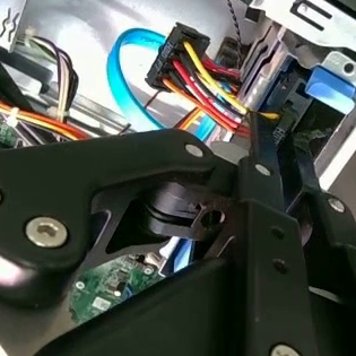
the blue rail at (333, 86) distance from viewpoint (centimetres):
14.9
